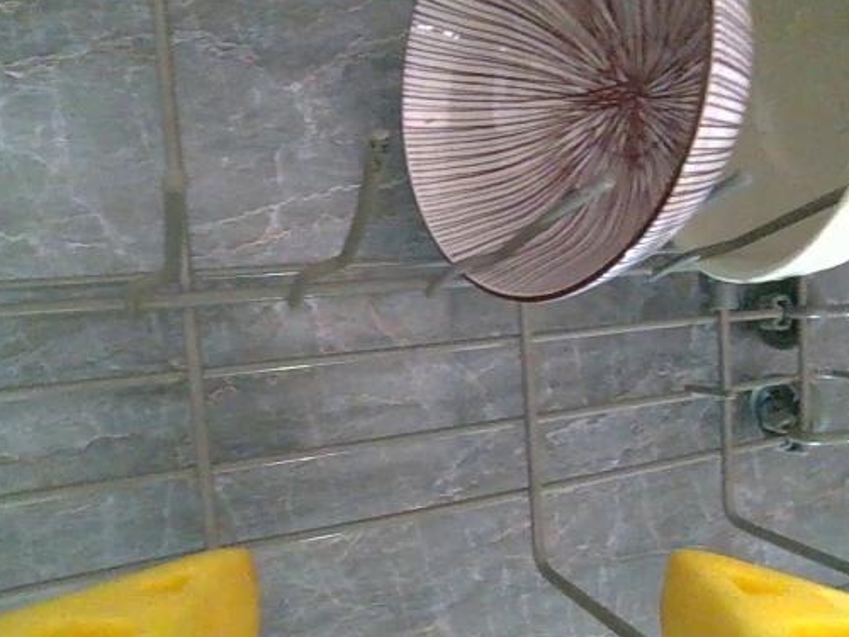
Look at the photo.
1. Going by the picture, should the striped bowl seen at column 571, row 101 be shifted left or right to make it less off-centre?
Left.
2. Between saying the striped bowl seen at column 571, row 101 is on the photo's right and saying it is on the photo's left, which is the mistake, the first or the second?
The second.
3. If you faced the camera, which of your ears, right or left, would be nearer to the cream bowl seen at column 834, row 101?
Left.
